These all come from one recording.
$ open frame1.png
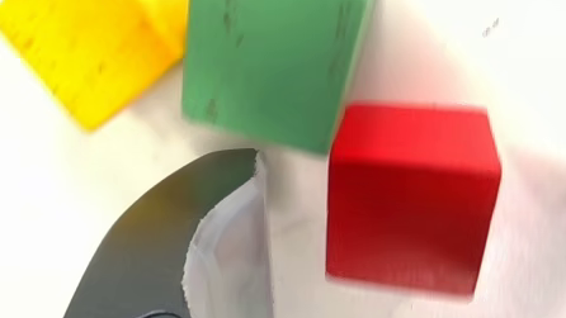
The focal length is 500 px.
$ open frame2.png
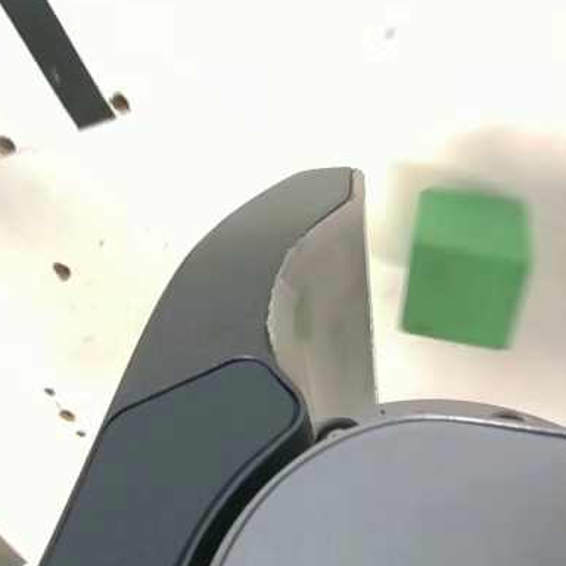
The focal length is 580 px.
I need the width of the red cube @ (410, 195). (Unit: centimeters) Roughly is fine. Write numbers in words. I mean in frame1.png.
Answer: four centimetres
